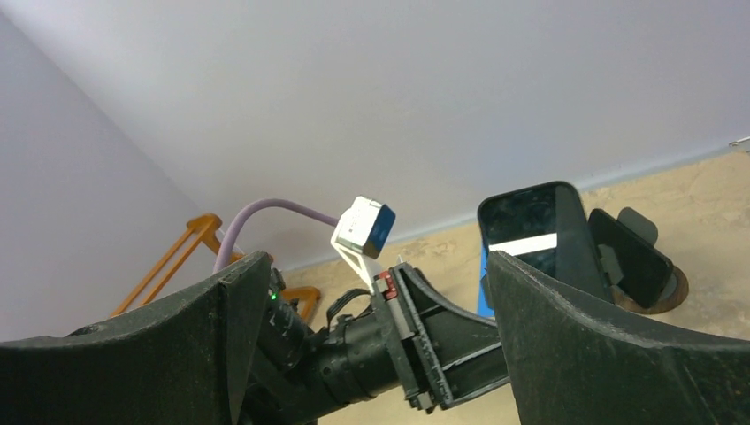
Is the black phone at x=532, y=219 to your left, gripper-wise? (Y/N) N.
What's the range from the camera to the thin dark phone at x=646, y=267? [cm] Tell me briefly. In camera coordinates, the thin dark phone at x=646, y=267 has a depth of 45 cm.
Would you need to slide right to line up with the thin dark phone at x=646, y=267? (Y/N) Y.
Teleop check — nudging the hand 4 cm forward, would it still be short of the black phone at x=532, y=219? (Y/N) Y.
